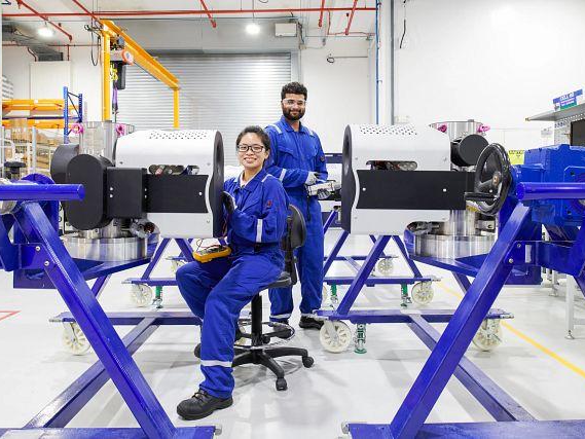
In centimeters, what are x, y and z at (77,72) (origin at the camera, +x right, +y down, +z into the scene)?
(-533, -365, 1110)

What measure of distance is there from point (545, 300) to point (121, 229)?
3564mm

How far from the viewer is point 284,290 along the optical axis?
2.91 meters

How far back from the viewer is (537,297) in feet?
13.4

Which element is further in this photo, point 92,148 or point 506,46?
point 506,46

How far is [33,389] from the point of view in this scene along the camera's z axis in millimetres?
2147

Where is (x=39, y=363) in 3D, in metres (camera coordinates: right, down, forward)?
(-1.40, 0.80, 2.47)

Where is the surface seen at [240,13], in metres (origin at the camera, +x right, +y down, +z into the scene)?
(-1.16, -4.52, 9.90)

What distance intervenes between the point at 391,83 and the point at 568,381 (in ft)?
20.5

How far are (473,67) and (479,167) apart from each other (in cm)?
703

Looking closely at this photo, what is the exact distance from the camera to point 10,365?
95.8 inches

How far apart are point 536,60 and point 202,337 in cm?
797

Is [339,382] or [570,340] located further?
[570,340]

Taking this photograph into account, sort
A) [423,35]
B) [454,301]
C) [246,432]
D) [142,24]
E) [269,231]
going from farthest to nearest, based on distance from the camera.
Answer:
[142,24]
[423,35]
[454,301]
[269,231]
[246,432]

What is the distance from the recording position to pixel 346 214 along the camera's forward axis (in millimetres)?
2333

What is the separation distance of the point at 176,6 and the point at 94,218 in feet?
29.0

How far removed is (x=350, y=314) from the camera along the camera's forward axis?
8.63 ft

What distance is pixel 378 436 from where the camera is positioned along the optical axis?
4.62 ft

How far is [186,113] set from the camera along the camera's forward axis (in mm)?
10902

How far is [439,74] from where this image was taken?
303 inches

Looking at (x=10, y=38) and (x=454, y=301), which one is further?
(x=10, y=38)

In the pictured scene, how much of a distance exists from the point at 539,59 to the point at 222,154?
24.4 ft

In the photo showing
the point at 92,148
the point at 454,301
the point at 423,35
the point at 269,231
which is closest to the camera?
the point at 269,231
